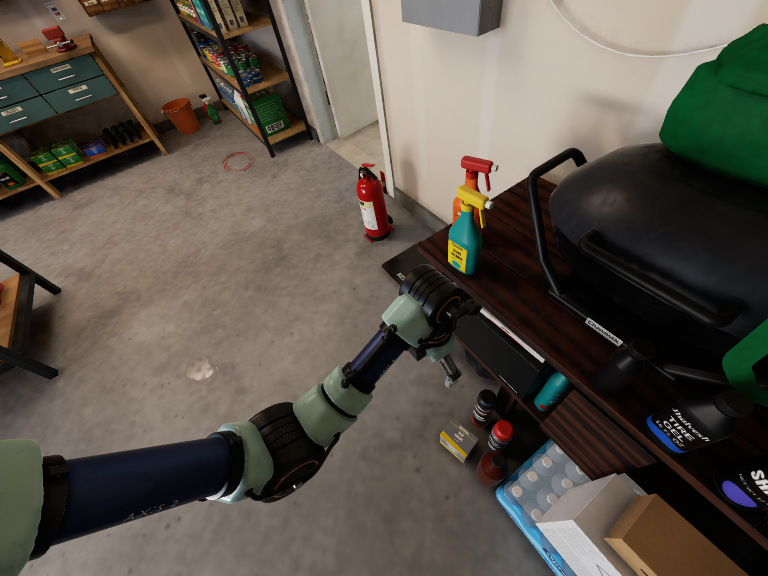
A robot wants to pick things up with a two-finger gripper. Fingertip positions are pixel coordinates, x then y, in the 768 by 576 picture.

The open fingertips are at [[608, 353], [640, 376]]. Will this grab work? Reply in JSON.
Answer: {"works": false, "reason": "slips"}

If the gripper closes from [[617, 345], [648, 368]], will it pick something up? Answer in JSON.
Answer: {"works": true}

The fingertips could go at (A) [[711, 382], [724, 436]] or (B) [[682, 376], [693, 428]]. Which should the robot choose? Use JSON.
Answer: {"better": "A", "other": "misses"}

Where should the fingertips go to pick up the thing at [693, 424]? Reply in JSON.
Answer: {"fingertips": [[704, 393], [737, 426]]}

